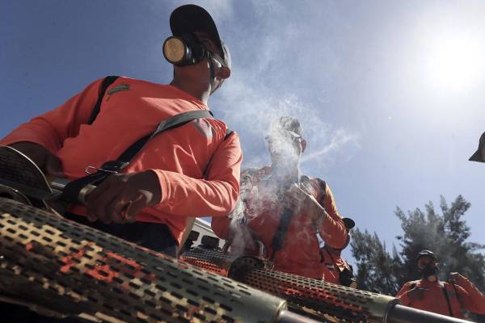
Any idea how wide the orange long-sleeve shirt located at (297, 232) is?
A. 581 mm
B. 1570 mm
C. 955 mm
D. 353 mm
A. 581 mm
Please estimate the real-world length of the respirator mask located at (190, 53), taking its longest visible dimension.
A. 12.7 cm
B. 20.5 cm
B. 20.5 cm
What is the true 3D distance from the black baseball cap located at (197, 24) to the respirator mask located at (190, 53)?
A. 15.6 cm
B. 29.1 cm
A. 15.6 cm
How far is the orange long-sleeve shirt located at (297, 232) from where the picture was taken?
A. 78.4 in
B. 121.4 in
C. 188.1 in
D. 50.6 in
A. 78.4 in
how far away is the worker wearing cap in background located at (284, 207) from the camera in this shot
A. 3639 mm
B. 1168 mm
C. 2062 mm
C. 2062 mm
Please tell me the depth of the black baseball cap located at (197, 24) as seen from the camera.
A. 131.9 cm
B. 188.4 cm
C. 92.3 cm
A. 131.9 cm
